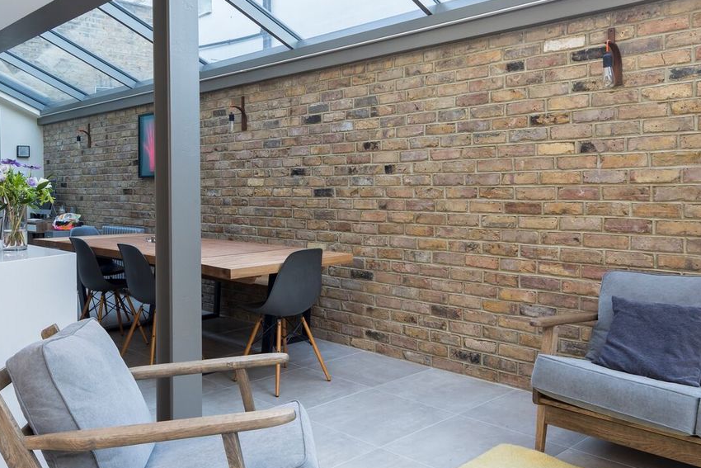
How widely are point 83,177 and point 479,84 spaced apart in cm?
585

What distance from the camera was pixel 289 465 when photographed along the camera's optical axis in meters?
1.80

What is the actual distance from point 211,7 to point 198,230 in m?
3.14

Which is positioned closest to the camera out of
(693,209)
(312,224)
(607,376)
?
(607,376)

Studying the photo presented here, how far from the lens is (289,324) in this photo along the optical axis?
5697mm

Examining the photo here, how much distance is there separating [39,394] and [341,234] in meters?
3.76

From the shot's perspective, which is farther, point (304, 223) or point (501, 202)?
point (304, 223)

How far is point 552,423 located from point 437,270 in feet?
5.58

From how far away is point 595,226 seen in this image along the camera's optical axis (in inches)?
153

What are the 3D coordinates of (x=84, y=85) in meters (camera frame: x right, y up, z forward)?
(-3.12, 1.71, 8.06)

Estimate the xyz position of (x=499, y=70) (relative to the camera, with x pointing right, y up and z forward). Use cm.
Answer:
(91, 99, 434)

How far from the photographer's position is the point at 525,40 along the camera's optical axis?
4.22 m

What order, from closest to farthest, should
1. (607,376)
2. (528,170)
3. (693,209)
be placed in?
(607,376) → (693,209) → (528,170)

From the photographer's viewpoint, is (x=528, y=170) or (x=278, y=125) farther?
(x=278, y=125)

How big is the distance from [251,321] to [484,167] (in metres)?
2.76

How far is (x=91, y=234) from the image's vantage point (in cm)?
646

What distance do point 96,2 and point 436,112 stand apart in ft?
7.34

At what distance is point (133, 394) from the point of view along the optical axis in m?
2.01

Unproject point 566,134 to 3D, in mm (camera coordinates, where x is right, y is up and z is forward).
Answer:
(1242, 554, 4020)

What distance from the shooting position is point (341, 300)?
534cm

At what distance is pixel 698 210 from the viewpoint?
3.49 meters

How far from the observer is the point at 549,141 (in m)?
4.10

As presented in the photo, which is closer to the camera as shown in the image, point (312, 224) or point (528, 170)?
point (528, 170)
